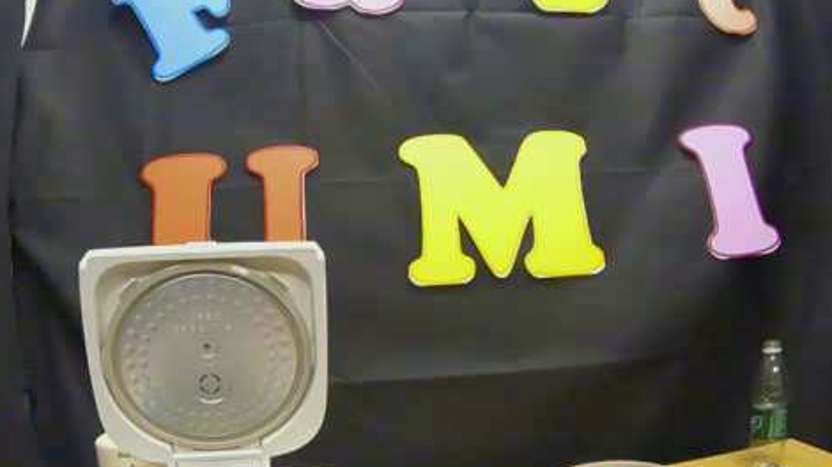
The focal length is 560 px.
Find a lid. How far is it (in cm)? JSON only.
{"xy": [202, 313], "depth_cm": 49.8}
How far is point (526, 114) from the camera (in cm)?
90.5
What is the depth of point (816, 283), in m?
0.758
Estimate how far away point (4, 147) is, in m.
0.895
